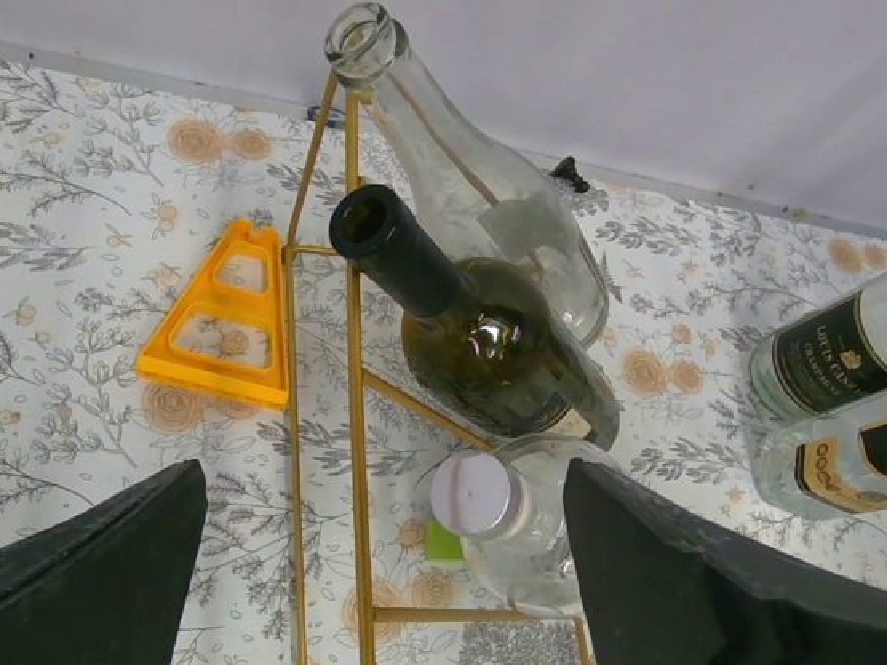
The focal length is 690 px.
If a detector's box slid from the orange triangle onto the dark green wine bottle @ [497, 358] by mistake, did it slide right or left?
right
Looking through the wrist camera, on which side of the gripper would you not find the orange triangle: right or left?
right
